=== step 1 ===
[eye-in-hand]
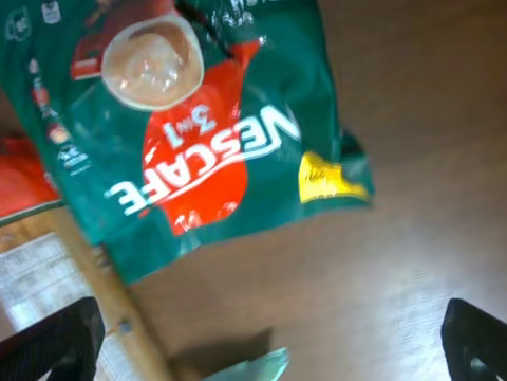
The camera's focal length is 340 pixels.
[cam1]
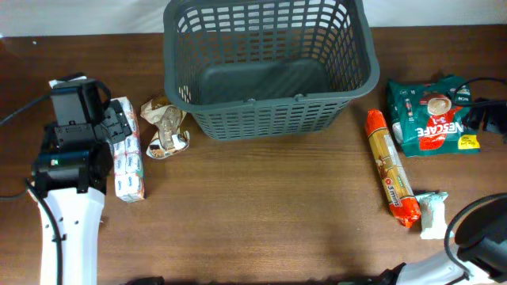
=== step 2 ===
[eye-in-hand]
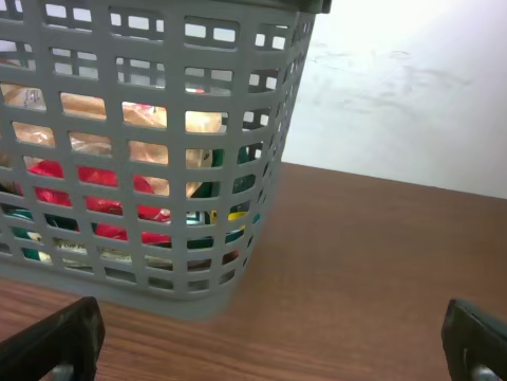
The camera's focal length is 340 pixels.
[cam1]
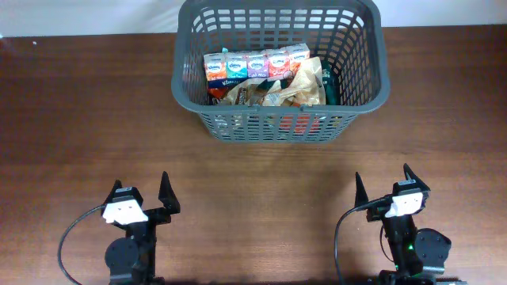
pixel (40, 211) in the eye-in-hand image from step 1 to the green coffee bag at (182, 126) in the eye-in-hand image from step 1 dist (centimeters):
12.6
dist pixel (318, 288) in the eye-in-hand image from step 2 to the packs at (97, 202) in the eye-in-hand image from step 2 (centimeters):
22.7
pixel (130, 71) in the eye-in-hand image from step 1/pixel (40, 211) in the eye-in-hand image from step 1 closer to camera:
pixel (130, 71) in the eye-in-hand image from step 1
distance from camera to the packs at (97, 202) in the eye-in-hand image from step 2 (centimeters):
24.5
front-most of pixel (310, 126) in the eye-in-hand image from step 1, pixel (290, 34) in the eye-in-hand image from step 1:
pixel (290, 34) in the eye-in-hand image from step 1
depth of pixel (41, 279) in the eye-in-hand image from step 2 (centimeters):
31.8
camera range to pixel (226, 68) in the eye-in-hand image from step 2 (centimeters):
17.4
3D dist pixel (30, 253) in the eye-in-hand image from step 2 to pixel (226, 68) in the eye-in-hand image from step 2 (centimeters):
23.7
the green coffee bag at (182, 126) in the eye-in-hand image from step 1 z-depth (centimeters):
20.4
